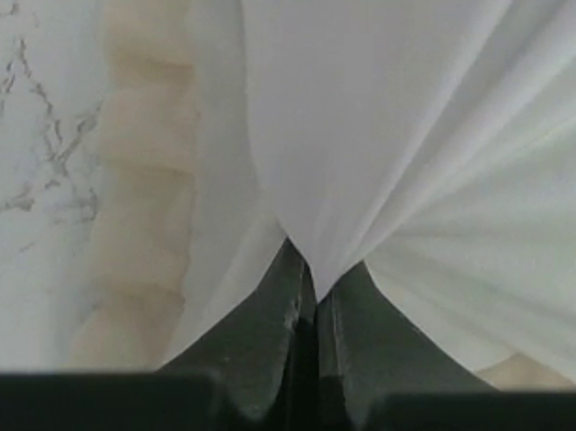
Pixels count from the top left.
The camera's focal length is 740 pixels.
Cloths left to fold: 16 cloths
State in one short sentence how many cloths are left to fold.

There are 16 cloths left to fold.

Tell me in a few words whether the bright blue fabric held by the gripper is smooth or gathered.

It's white, not blue, and gathered

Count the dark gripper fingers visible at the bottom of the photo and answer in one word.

Two

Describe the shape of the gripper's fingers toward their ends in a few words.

Tapered, narrowing toward the tips

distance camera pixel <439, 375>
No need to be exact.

8 cm.

